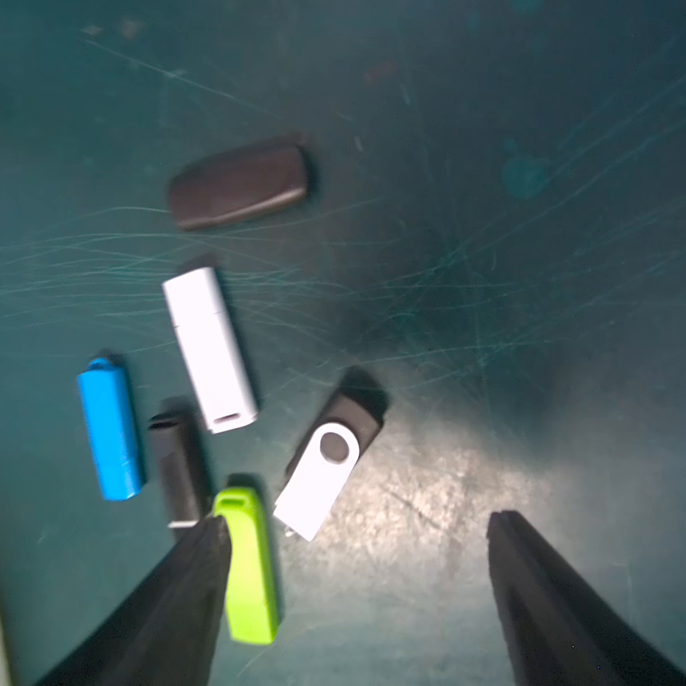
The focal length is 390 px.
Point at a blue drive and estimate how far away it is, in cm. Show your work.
Location: (104, 391)
Edge pixels: (98, 358), (124, 499)
Size in pixels = √((124 − 98)² + (499 − 358)²) = 143 px
Real size ≈ 5.7 cm
Depth = focal length × real size / size in pixels = 390 × 5.7 / 143 = 15.5 cm
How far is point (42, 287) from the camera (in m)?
0.168
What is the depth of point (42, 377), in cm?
17.4
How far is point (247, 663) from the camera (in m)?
0.165
